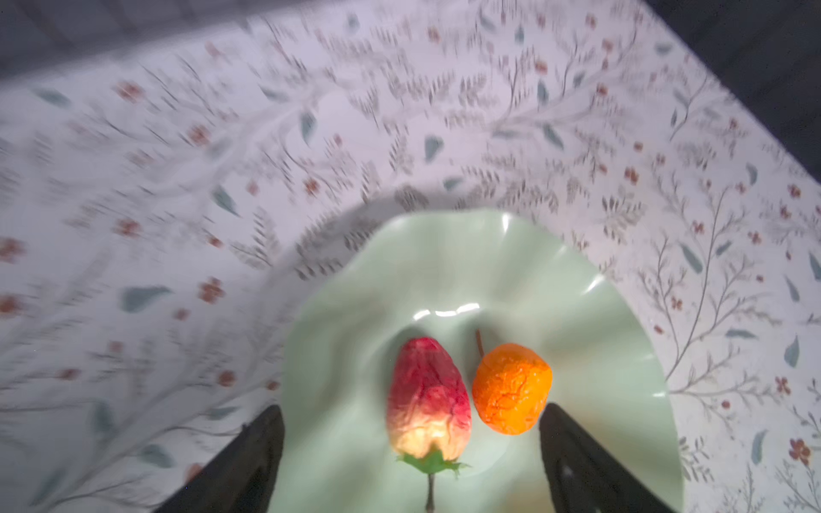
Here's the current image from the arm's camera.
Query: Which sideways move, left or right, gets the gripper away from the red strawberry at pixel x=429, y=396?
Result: left
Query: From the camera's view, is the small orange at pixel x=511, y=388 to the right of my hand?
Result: yes
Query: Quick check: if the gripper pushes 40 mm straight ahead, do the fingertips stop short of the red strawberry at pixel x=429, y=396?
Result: yes
